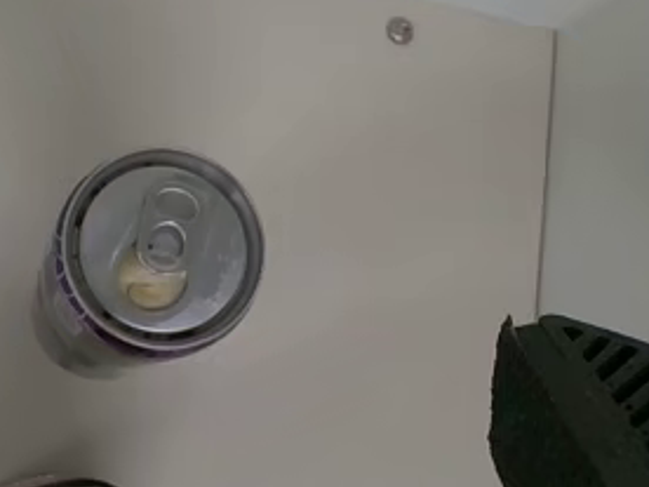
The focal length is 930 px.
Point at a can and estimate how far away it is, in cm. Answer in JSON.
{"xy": [154, 264], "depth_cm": 24.2}
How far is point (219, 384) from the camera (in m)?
0.396
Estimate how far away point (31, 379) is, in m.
0.376
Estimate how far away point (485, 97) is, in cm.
45.2
